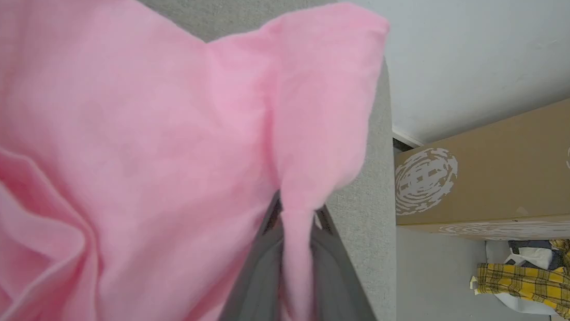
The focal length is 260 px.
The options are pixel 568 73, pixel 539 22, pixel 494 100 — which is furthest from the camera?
pixel 494 100

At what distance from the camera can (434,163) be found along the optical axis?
724 millimetres

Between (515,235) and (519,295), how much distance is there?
0.841 ft

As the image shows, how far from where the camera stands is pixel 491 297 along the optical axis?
93.3cm

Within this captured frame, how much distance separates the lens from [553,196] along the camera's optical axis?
1.506 ft

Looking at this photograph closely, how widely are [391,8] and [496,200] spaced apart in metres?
0.482

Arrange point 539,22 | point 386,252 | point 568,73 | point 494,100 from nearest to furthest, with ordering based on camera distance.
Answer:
point 386,252 < point 539,22 < point 568,73 < point 494,100

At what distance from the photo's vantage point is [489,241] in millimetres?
960

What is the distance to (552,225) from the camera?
0.524 meters

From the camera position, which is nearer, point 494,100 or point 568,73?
point 568,73

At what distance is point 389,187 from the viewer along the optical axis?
288mm

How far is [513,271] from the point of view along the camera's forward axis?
835mm

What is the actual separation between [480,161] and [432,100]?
19.6 cm

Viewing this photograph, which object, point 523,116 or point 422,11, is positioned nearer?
point 422,11

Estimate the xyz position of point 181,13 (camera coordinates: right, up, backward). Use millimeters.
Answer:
(-73, 103, -182)

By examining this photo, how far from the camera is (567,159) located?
45.2 centimetres

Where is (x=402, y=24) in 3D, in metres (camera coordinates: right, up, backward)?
(0.215, 0.251, -0.455)

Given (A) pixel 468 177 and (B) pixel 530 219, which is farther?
(A) pixel 468 177

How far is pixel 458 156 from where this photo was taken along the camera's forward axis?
665 millimetres

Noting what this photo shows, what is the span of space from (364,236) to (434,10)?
42.0 cm

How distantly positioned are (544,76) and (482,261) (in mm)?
785

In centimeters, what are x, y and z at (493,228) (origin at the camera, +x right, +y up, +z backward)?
(54.9, -17.8, -63.1)

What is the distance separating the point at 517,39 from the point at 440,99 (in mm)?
206
